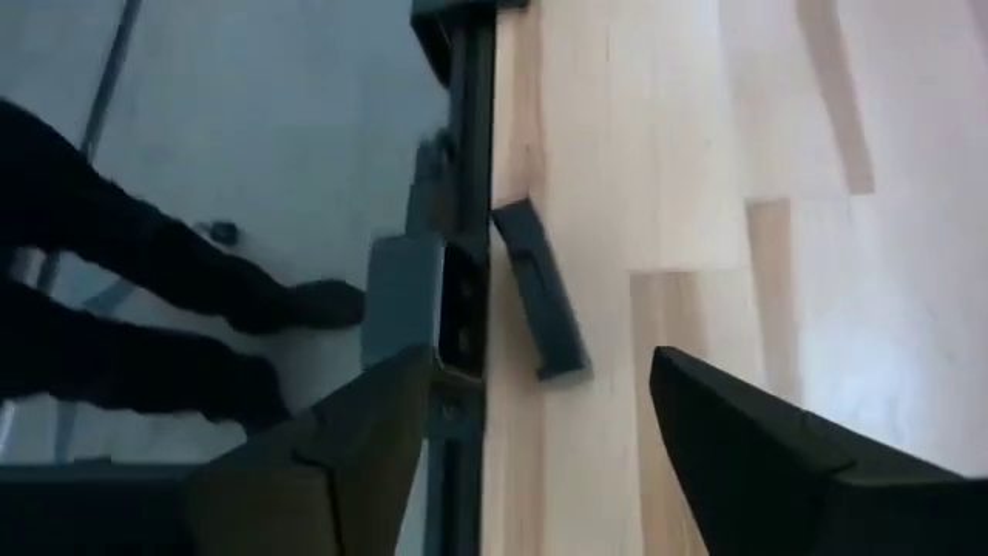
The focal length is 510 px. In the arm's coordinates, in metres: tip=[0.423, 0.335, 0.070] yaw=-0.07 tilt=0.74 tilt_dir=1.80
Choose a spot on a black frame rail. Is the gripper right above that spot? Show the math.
Black frame rail: at (468, 186)
Where the gripper would land: (578, 400)
Gap right in the image ≈ -0.041 m
Gap up in the image ≈ 0.090 m
Image right, in the arm's axes = (cos(yaw), sin(yaw)) = (cos(-0.07), sin(-0.07)) = (0.998, -0.070)
Image up, in the arm's axes = (-sin(yaw), cos(yaw)) = (0.070, 0.998)
Move = gap right × image right + gap up × image up = -0.041 × (0.998, -0.070) + 0.090 × (0.070, 0.998) = (-0.035, 0.093) m
Target = tip + move = (0.423, 0.335) + (-0.035, 0.093) = (0.388, 0.428) m
Distance to move = √((-0.035)² + 0.093²) = 0.099 m
Lined up (within 0.02 m)? 0.099 ≥ 0.02, so no
